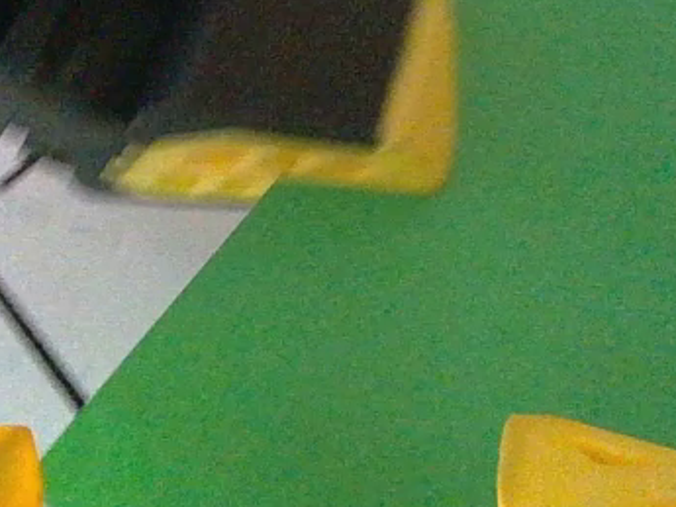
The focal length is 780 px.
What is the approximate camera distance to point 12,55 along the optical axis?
96 millimetres

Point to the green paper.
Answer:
(502, 286)

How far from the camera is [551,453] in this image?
0.083m

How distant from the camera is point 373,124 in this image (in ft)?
0.389

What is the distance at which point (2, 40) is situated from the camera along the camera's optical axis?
0.106 meters

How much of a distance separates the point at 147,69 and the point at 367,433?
0.229ft

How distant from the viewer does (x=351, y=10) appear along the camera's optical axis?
11.9cm

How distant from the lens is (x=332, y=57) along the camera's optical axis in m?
0.116

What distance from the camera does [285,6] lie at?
0.368 ft

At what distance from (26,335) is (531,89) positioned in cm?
13.3

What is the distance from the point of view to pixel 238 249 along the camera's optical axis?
13.0 centimetres

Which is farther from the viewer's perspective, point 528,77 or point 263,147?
point 528,77

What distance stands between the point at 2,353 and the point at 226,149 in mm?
106

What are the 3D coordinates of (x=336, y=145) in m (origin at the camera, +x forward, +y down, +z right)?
(0.117, -0.016, 0.000)

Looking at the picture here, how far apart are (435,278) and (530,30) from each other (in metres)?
0.060

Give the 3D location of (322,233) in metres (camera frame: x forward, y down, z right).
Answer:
(0.136, -0.004, -0.003)

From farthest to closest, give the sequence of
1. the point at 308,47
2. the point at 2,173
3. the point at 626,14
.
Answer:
the point at 2,173
the point at 626,14
the point at 308,47

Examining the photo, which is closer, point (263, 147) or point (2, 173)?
point (263, 147)
